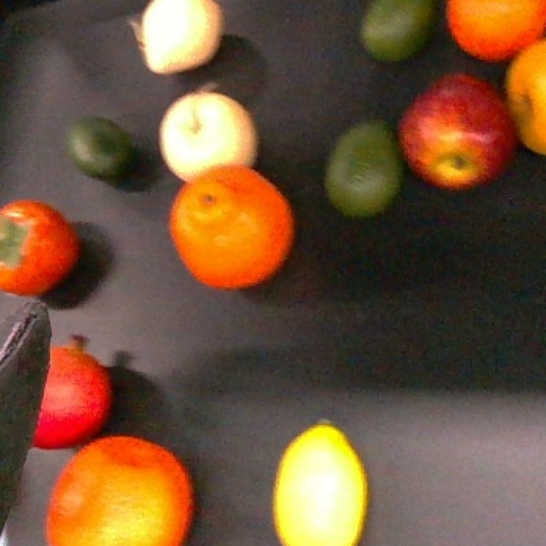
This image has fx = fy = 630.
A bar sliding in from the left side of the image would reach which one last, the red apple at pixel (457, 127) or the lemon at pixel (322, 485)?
The red apple

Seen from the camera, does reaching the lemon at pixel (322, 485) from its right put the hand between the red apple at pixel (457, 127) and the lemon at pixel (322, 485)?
Yes

